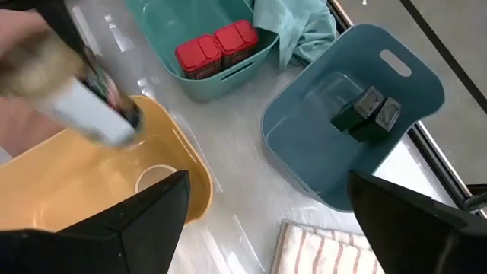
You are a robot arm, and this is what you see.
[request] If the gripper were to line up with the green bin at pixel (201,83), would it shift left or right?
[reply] left
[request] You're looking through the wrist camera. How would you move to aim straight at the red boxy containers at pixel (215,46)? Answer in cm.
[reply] 5.8 centimetres to the left; 5.3 centimetres up
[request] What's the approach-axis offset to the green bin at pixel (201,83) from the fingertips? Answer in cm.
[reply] 25.2 centimetres
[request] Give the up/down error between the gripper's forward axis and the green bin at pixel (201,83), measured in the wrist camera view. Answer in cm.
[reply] 0.6 centimetres up
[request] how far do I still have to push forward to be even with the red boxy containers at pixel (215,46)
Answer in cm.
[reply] 31.8 centimetres
